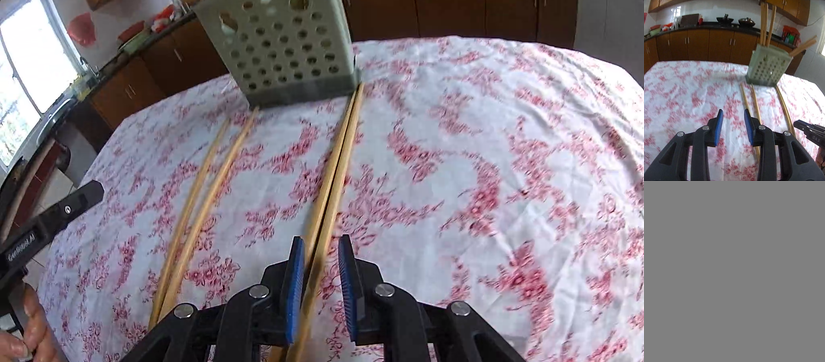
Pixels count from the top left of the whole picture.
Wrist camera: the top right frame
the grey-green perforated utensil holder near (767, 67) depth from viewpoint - 24.8 centimetres
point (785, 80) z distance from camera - 38.1 centimetres
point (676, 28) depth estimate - 104.5 centimetres
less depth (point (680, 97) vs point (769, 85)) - Point (680, 97)
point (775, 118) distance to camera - 20.5 centimetres
